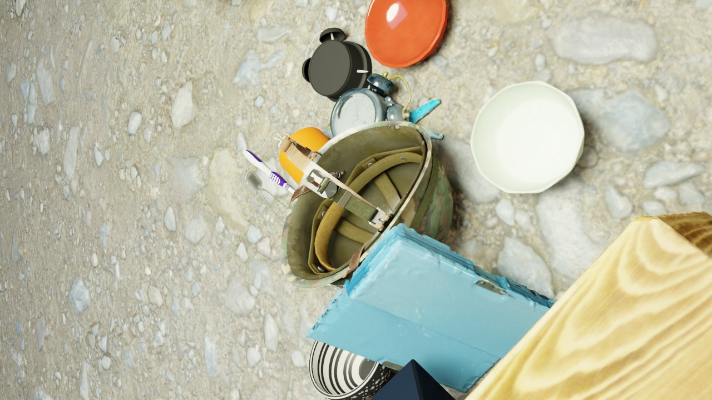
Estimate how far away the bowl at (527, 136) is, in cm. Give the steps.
Edges: (470, 136), (584, 136)
Actual size ≈ 12.2 cm
Size in pixels = 584 - 470 = 114 px
Focal length ≈ 510 px
Distance from the camera = focal length · actual size / size in pixels = 510 · 12.2 / 114 = 54.6 cm
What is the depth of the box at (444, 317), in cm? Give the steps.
Edges: (352, 274), (506, 354)
Actual size ≈ 18.4 cm
Size in pixels = √((506 - 352)² + (354 - 274)²) = 174 px
Distance from the camera = focal length · actual size / size in pixels = 510 · 18.4 / 174 = 53.9 cm
